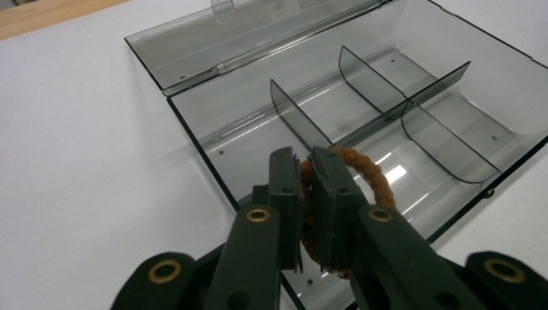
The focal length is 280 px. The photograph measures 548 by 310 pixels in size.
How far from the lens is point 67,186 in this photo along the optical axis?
0.161 m

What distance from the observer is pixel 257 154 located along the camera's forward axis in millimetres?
171

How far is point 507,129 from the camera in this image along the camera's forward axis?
0.596 ft

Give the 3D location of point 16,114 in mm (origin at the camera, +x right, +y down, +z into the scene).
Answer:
(-176, -28, 190)

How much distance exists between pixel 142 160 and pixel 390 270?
156 millimetres

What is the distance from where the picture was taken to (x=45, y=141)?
178 millimetres

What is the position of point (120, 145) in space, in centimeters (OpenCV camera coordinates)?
(-9.6, -0.6, 17.6)

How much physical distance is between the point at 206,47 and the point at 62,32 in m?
0.129

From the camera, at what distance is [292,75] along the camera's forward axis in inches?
7.18

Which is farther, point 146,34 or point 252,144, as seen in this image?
point 146,34

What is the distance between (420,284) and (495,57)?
0.178 m

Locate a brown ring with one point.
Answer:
(361, 187)

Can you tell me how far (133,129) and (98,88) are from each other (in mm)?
52

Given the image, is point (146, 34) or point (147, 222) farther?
point (146, 34)

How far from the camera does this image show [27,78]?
0.685ft

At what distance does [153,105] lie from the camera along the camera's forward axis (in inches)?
7.65

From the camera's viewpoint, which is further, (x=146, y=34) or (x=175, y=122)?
(x=146, y=34)

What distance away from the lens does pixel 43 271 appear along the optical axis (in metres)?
0.136
